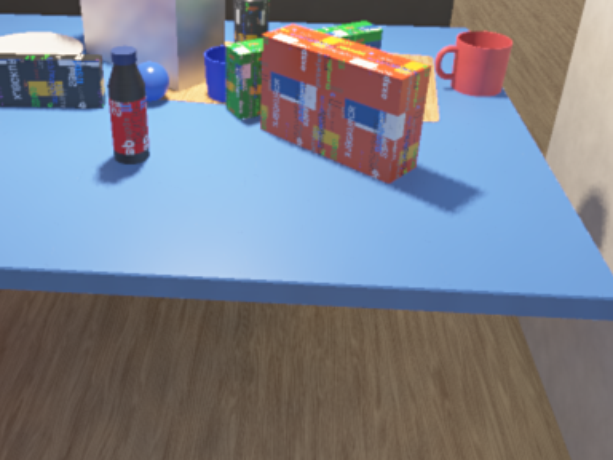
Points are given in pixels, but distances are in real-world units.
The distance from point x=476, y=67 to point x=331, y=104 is 312 mm.
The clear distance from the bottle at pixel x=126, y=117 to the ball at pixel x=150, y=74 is 125 mm.
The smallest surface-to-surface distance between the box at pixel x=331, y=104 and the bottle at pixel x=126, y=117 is 162 mm.
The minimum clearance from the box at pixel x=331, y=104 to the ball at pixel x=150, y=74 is 159 mm.
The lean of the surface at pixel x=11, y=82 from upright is 0 deg.
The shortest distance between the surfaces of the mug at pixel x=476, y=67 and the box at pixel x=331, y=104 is 230 mm.
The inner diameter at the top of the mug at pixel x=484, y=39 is 76 mm.
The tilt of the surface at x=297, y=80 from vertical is 0 deg.
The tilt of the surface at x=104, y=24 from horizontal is 90 deg.
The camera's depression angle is 34 deg.
